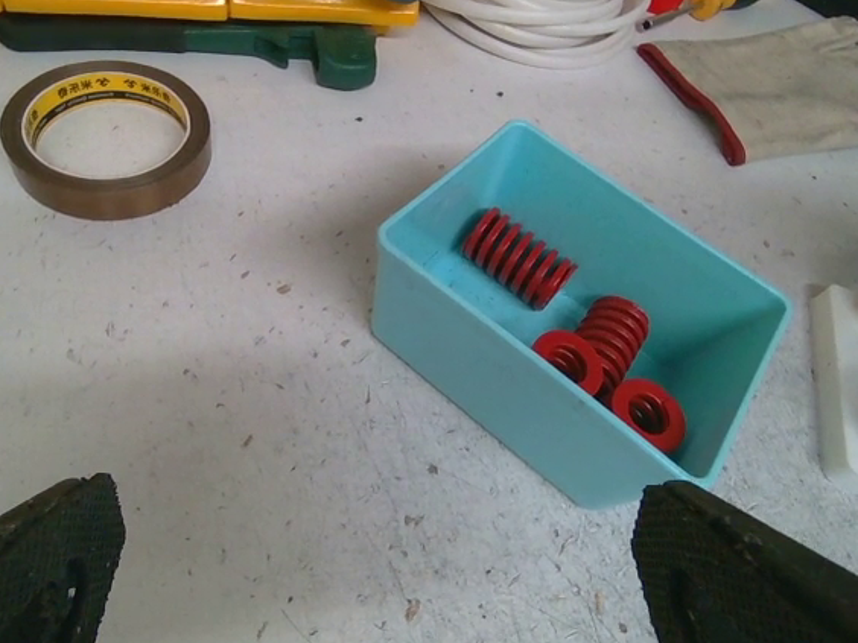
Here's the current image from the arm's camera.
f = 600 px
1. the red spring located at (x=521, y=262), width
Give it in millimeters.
~29 mm
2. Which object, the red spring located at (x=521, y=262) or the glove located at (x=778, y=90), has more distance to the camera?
the glove
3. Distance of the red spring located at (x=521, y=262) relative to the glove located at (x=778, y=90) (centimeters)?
~30.7 cm
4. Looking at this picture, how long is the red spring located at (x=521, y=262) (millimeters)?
~50 mm
